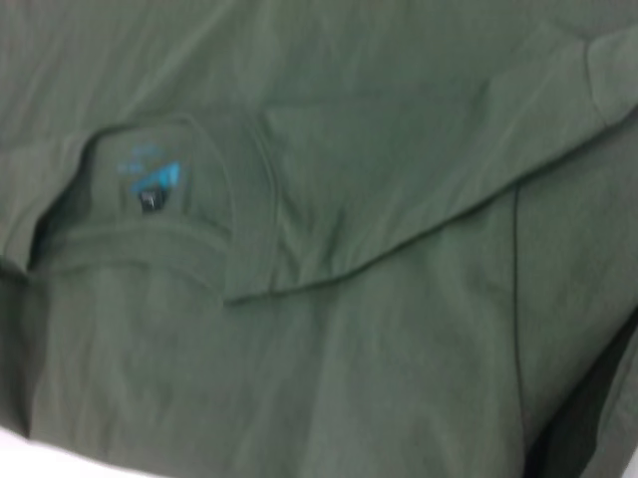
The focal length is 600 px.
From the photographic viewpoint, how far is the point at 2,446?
0.334 meters

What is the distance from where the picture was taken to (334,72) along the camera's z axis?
0.962 feet

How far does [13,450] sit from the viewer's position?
0.332 metres

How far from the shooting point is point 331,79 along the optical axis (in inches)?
11.53
